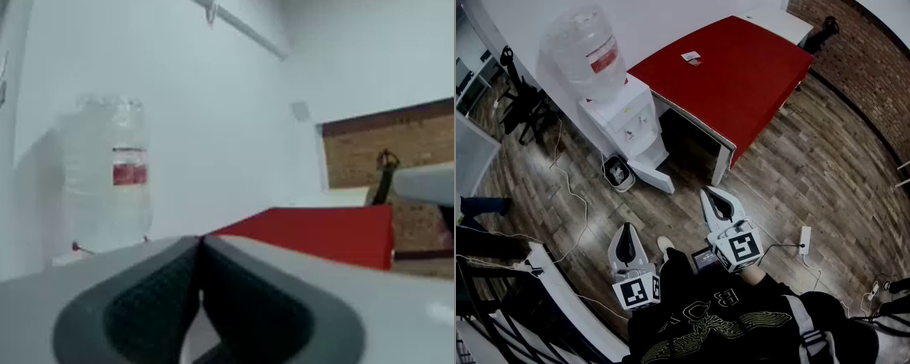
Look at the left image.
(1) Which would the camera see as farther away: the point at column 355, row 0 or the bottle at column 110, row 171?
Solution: The point at column 355, row 0
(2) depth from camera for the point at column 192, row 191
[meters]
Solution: 1.20 metres
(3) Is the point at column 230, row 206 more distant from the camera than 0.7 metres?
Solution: Yes
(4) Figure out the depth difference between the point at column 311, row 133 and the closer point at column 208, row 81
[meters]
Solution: 0.99 metres
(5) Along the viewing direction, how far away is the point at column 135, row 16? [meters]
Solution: 0.88 metres
